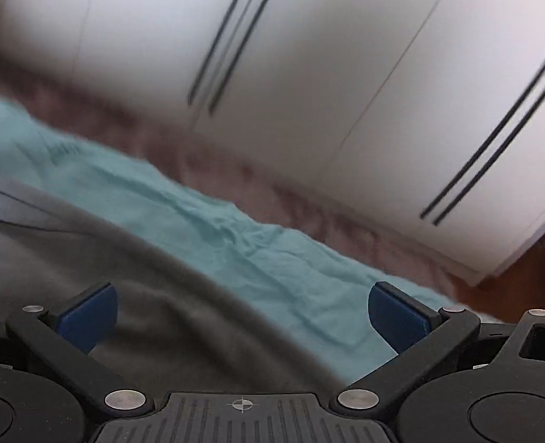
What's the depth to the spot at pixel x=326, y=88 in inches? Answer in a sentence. The range from the camera to the spot at pixel x=326, y=88 is 41.4 inches.
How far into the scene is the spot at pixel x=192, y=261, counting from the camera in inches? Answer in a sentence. Along the camera's viewing axis, the spot at pixel x=192, y=261 is 11.4 inches out.
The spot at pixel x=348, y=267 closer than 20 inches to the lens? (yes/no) yes
